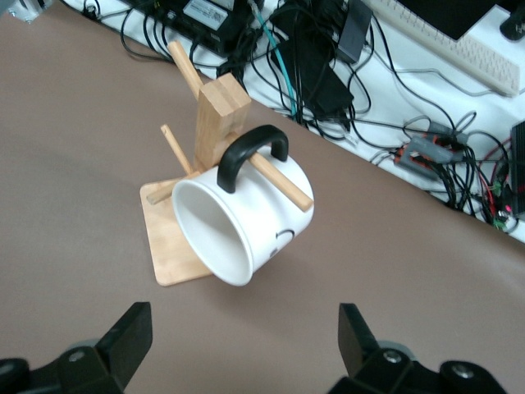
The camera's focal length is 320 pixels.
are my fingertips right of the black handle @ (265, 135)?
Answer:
No.
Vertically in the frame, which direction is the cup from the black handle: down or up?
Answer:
Down.
